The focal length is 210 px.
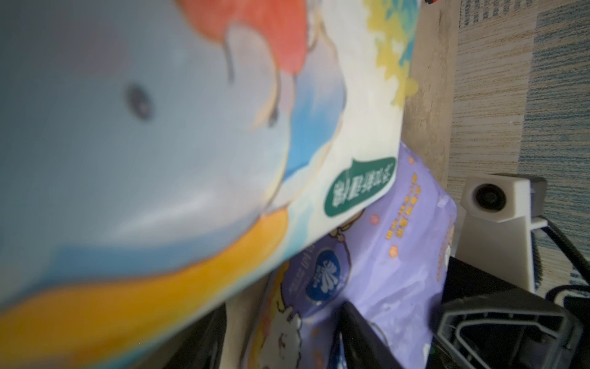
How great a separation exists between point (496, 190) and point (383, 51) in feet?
0.601

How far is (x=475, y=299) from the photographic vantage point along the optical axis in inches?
4.78

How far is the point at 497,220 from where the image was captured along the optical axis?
0.162m

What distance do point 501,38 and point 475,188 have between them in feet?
1.258

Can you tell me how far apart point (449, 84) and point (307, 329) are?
0.419 metres

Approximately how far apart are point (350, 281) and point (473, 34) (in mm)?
540

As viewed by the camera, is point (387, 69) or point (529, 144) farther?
point (529, 144)

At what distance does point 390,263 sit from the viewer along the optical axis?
9.1 cm

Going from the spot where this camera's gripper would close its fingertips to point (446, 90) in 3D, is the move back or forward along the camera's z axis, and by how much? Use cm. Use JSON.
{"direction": "forward", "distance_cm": 23.9}

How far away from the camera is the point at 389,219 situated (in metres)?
0.090

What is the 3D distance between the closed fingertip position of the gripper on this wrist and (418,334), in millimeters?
74

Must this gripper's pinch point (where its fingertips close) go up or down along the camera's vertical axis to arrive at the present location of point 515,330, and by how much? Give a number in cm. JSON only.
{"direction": "down", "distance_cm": 3.8}

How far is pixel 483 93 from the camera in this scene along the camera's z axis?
40.2cm

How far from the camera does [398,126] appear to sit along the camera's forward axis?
0.248 ft

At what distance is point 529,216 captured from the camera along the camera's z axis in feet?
0.506

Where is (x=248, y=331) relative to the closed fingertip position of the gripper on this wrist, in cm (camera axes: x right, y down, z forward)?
(-1.9, 2.4, 1.2)

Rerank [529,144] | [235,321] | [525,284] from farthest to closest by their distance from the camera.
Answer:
[529,144] → [525,284] → [235,321]

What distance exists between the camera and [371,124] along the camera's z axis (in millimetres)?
65

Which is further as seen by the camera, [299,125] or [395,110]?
[395,110]

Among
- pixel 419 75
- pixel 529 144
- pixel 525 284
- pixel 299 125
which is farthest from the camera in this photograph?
pixel 529 144

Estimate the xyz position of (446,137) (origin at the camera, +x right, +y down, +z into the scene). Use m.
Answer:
(0.292, -0.071, 0.372)

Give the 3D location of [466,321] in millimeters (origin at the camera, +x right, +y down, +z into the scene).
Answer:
(104, 77, 119)

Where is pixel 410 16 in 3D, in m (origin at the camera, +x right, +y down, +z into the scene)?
(0.041, -0.050, 0.068)

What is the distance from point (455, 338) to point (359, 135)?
0.135 meters

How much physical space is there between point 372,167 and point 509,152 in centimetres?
52.1

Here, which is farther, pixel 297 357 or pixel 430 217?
pixel 430 217

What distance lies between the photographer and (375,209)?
89 millimetres
